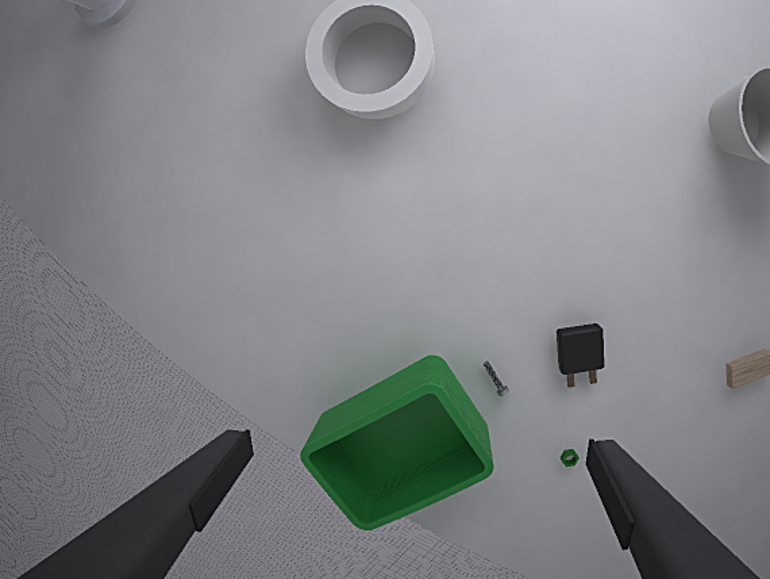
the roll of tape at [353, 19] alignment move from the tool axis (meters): left 0.075 and up 0.214
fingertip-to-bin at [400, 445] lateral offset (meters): left 0.040
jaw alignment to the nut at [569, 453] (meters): right 0.128 and down 0.191
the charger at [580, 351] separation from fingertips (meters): 0.326
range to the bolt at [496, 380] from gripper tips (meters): 0.323
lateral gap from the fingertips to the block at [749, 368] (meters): right 0.319
